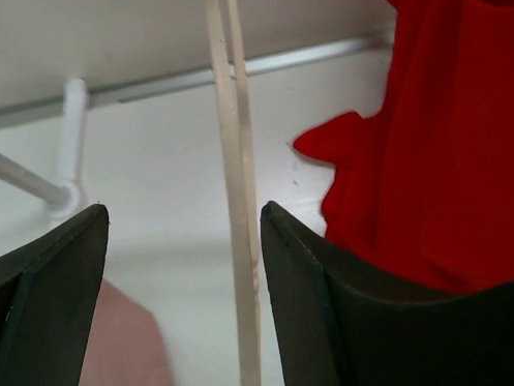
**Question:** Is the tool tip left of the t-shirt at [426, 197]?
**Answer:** Yes

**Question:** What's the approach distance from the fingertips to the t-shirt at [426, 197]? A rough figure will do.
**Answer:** 13 cm

